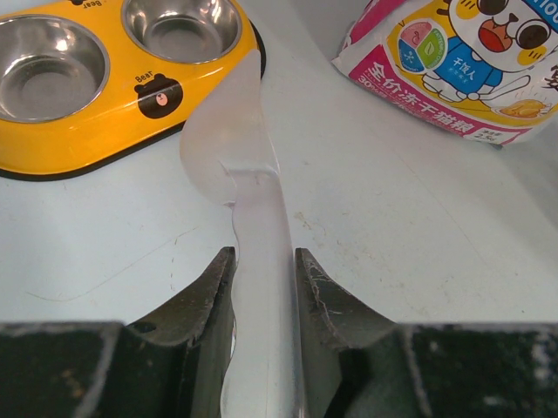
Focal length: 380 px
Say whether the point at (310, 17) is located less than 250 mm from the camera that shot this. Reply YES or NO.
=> NO
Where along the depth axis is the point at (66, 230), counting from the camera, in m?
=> 0.364 m
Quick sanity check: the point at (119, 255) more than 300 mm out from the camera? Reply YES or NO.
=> YES
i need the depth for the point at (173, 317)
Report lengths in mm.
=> 79 mm
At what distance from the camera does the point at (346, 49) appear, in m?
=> 0.497 m
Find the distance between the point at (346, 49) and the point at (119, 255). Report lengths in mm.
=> 380 mm
